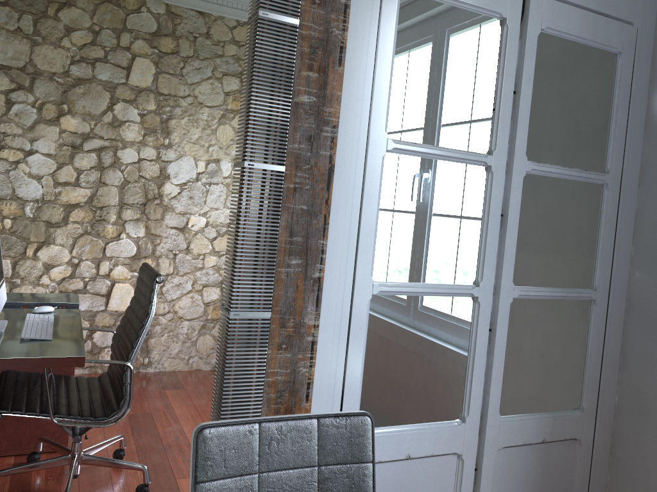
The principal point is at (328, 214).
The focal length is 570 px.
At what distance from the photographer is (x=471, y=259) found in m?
1.86

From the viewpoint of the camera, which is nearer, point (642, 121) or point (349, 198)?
point (349, 198)

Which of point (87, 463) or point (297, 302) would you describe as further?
point (87, 463)

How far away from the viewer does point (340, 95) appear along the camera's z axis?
1604mm

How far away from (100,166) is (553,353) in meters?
3.32

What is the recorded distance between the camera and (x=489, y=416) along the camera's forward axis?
191 centimetres

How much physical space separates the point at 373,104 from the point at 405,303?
0.62 m

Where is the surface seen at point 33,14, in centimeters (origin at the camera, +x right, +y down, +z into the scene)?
(-201, -136, 387)

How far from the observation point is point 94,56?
4051mm

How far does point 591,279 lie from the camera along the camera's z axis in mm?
2099

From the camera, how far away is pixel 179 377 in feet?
14.0

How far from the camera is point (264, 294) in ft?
5.02

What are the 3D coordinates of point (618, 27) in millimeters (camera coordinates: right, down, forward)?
(1052, -678, 2064)

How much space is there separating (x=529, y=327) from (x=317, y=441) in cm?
101

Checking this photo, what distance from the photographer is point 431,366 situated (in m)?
1.81

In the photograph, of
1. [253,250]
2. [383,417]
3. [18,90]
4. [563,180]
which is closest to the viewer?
[253,250]

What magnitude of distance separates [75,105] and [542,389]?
352 cm

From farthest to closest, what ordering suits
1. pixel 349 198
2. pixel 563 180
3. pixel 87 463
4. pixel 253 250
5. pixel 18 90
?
pixel 18 90
pixel 87 463
pixel 563 180
pixel 349 198
pixel 253 250

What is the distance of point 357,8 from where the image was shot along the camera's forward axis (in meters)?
1.62

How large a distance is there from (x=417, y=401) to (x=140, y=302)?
144cm

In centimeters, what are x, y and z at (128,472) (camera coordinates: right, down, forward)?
(-98, 127, 278)

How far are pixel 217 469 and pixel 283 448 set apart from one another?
0.15 meters

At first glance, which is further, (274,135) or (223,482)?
(274,135)
